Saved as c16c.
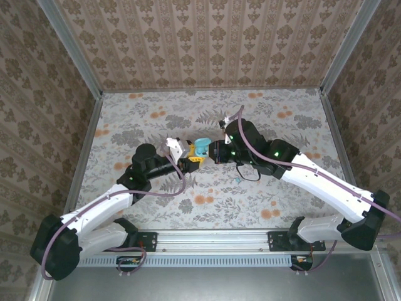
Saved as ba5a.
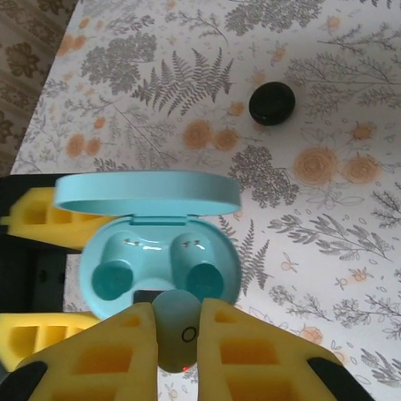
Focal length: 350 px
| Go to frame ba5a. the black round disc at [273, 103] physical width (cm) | 5 |
